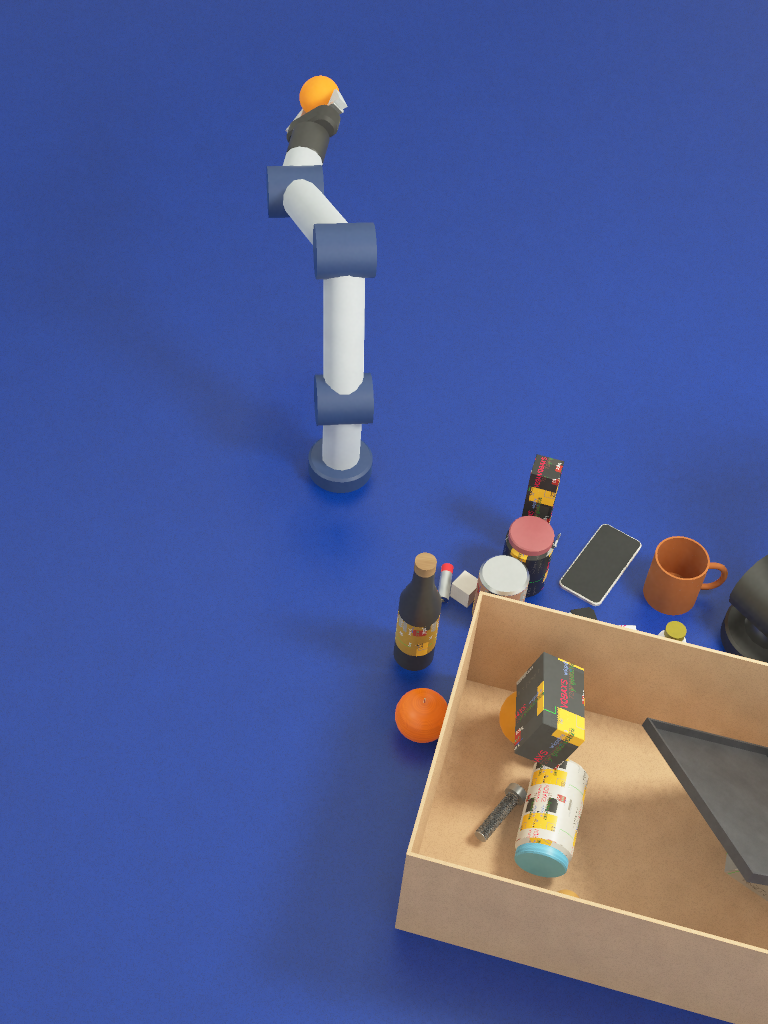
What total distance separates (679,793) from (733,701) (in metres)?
0.154

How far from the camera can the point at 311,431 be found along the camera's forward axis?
2.406m

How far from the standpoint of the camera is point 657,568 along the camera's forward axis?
7.092ft

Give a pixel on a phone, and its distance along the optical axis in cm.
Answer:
(600, 565), 225.5 cm

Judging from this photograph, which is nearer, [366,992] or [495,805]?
[366,992]

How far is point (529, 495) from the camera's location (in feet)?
7.079

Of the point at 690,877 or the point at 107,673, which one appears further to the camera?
the point at 107,673

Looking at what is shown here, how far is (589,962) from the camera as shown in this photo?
1.799m

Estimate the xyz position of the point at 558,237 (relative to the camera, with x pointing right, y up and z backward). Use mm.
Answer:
(333, 524, -2749)

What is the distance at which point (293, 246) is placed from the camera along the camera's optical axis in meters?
2.691

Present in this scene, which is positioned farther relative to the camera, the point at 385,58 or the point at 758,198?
the point at 385,58

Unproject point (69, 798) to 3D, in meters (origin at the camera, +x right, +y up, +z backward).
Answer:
(-0.429, -0.391, -1.965)

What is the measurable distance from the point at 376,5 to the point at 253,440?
1.314 meters

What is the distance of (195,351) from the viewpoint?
2.507 metres

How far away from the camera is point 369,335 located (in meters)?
2.555

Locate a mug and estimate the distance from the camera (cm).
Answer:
[683, 565], 223.7 cm

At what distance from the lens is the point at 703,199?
9.333 ft

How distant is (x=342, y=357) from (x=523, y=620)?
1.612 feet

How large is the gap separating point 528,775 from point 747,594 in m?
0.417
